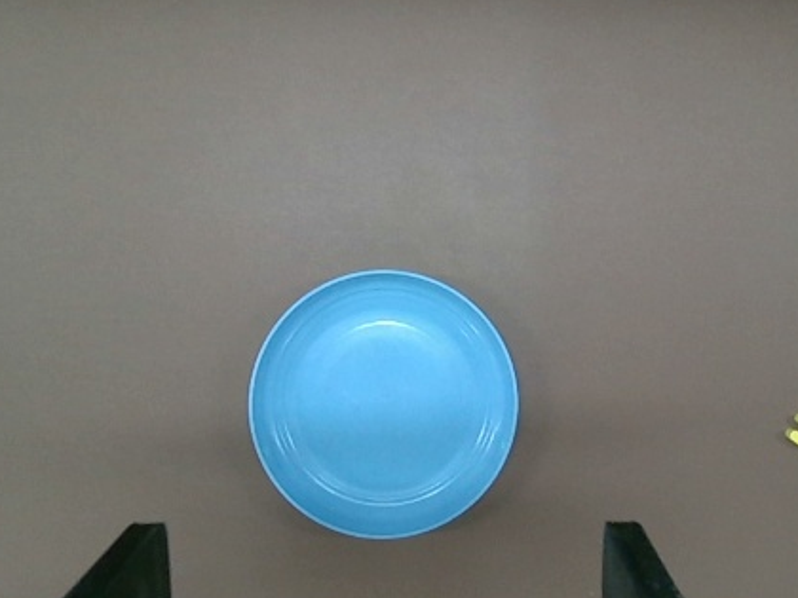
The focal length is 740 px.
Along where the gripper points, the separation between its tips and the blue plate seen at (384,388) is 38.8 cm.
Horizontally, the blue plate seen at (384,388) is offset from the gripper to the left.
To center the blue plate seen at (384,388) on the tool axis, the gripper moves 2.9 cm to the left and 7.0 cm down.
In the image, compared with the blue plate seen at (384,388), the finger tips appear lower.
